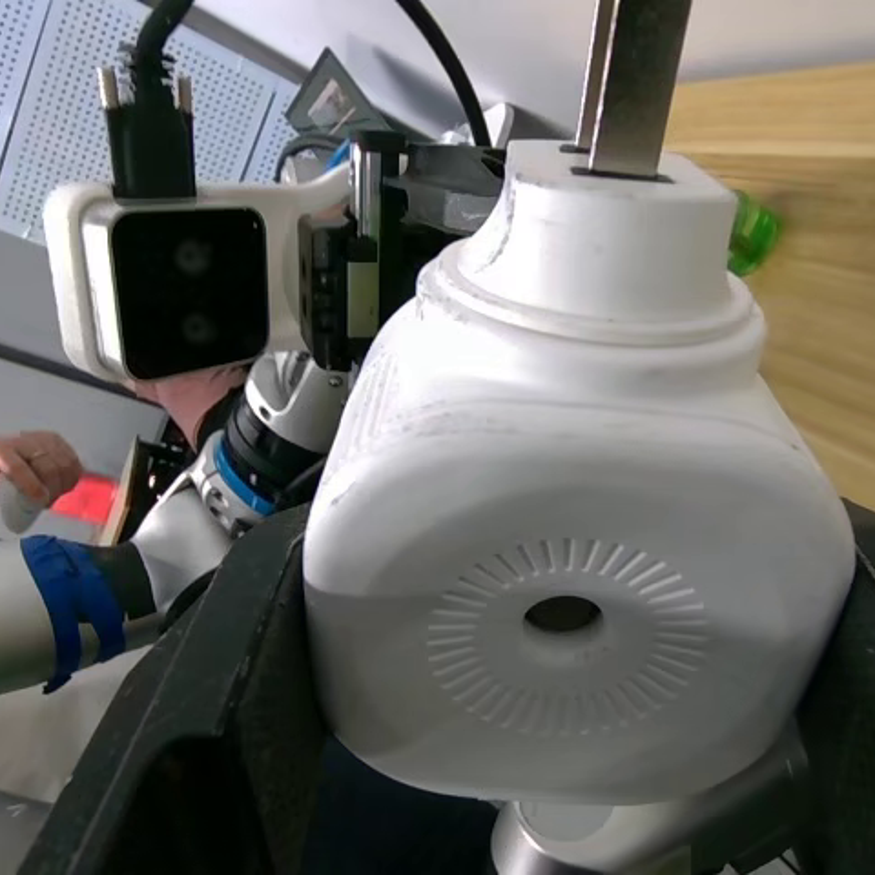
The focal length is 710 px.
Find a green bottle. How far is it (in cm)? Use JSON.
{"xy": [755, 223], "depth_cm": 40.1}
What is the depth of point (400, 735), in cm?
8.3
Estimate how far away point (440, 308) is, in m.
0.075
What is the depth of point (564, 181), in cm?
6.5
